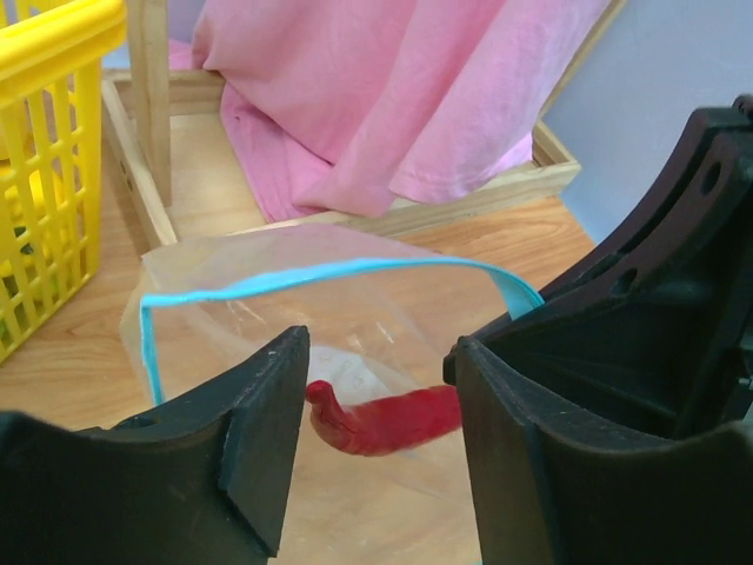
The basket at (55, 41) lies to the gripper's left.
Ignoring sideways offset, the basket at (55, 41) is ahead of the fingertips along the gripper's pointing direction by 0.123 m.
